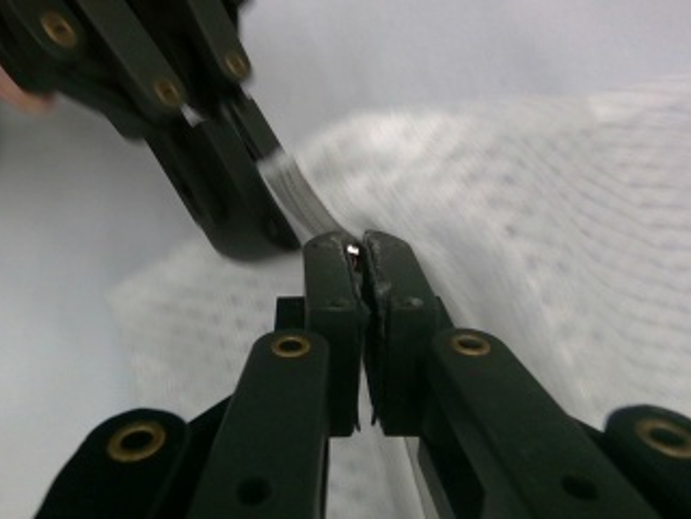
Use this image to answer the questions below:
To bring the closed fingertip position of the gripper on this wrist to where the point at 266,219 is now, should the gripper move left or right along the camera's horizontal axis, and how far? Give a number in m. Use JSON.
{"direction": "left", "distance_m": 0.021}

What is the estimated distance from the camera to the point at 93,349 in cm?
15.6

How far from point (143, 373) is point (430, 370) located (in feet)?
0.365

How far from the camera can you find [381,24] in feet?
0.703

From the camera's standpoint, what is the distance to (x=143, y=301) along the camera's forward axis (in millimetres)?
161

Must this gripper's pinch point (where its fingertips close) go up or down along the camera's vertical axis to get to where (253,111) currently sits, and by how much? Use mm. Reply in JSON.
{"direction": "up", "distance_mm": 46}

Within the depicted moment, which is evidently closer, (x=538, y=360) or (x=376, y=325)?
(x=376, y=325)

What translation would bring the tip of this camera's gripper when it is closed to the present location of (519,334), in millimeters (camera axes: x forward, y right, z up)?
(4, 38, -12)

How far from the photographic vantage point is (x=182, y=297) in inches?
6.28

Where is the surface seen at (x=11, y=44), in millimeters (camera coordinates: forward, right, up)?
(94, -69, 45)

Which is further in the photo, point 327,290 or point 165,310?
point 165,310

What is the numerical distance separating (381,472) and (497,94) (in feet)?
0.484

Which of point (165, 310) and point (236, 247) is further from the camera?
point (165, 310)

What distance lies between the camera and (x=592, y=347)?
0.132 m

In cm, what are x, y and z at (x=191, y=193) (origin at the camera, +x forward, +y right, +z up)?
(11.9, -4.0, 1.7)

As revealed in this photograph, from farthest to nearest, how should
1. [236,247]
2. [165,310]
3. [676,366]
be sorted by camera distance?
[165,310], [676,366], [236,247]

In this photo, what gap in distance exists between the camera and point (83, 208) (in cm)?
18.4

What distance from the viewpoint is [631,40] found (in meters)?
0.193

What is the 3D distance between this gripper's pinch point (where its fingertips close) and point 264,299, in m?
0.048

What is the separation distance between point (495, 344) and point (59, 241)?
17.2cm

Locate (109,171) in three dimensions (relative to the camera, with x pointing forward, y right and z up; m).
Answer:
(0.192, -0.099, 0.037)

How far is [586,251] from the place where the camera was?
148 millimetres

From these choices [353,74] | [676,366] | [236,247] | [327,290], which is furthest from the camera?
[353,74]

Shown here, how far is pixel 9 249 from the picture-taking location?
18.0 centimetres

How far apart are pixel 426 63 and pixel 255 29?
3.39 inches

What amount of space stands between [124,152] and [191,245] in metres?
0.061

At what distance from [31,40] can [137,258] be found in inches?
3.63
